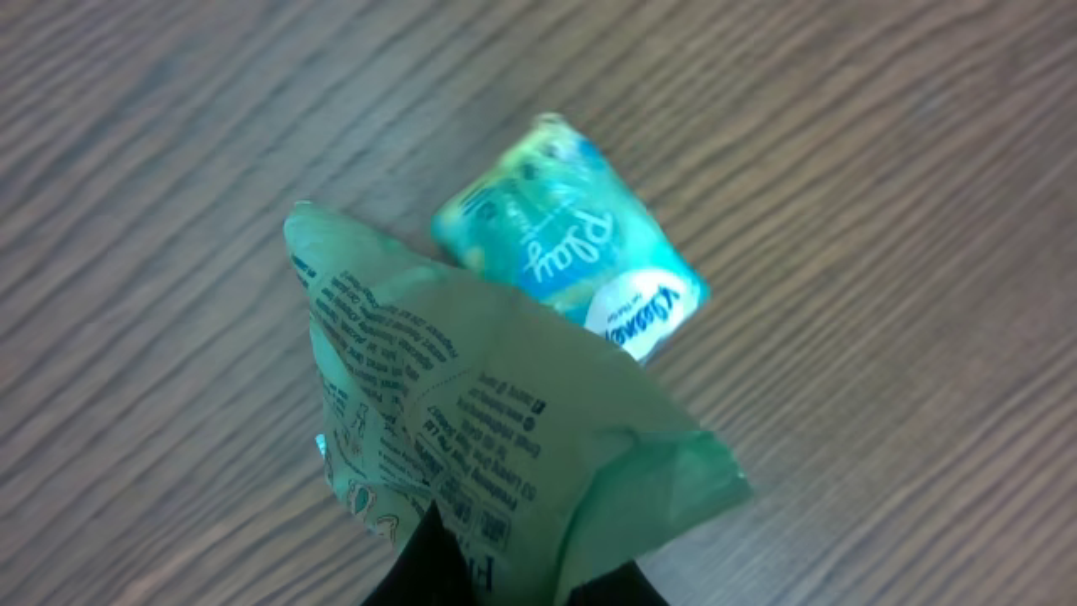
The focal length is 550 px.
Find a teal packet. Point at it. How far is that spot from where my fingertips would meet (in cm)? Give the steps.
Where the fingertips would meet: at (532, 501), depth ≈ 9.5 cm
Teal packet: at (547, 228), depth ≈ 15.8 cm
Forward = object depth - fingertip depth = 15.8 - 9.5 = 6.3 cm
Right of the fingertips ≈ 0.4 cm
Down from the fingertips ≈ -5.6 cm
Distance = sqrt(forward^2 + right^2 + down^2) = sqrt(6.3^2 + 0.4^2 + (-5.6)^2) = 8.4 cm
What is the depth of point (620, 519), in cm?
6.6
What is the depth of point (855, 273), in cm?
20.6
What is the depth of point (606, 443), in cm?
6.9
